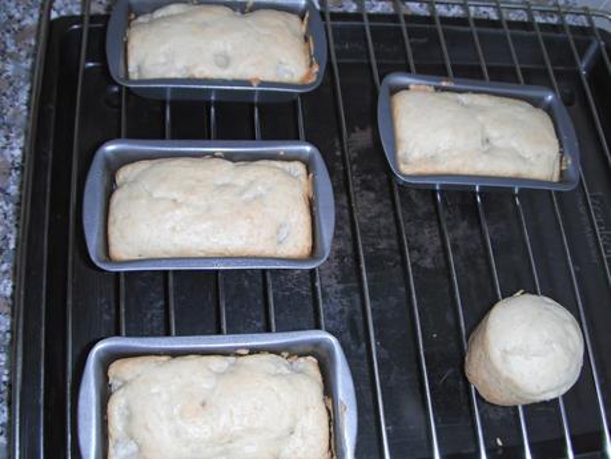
Jaw opening for the baked good at x=217, y=407? Roughly is fine. ~2 inches.
Work out how long the cracked loaf top at x=209, y=210 is. Roughly is fine. ~5 inches.
What is the distance between the camera and the cracked loaf top at x=209, y=210? Roughly is fine. ~25 inches.
Give your best guess for how wide the cracked loaf top at x=209, y=210 is. Roughly is fine. ~2 inches.
